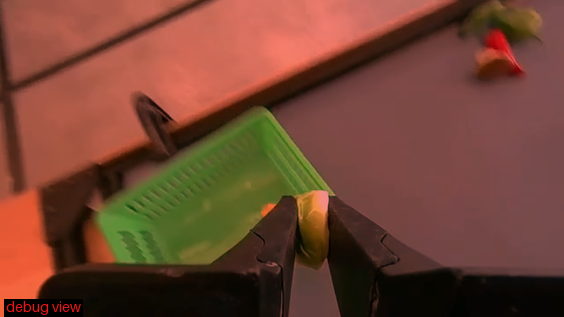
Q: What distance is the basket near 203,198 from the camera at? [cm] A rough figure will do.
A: 27 centimeters.
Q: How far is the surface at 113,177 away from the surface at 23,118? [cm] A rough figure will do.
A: 142 centimeters.
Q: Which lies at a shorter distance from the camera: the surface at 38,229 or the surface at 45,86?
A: The surface at 38,229.
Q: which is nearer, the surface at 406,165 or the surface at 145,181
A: The surface at 145,181.
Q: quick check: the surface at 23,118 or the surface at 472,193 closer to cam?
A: The surface at 472,193.
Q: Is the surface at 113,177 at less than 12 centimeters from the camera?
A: No.
